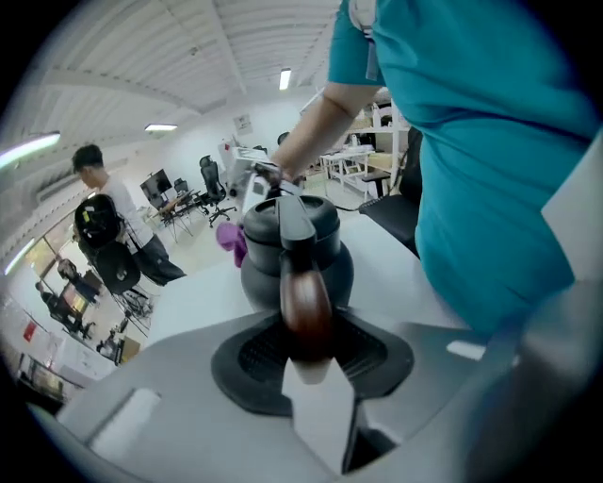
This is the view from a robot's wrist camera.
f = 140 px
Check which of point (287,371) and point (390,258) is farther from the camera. Point (390,258)
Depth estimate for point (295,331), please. ~7.9 cm
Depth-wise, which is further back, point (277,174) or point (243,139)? Point (243,139)
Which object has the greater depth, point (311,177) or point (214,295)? Point (311,177)
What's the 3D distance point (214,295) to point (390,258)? ~49.2 cm
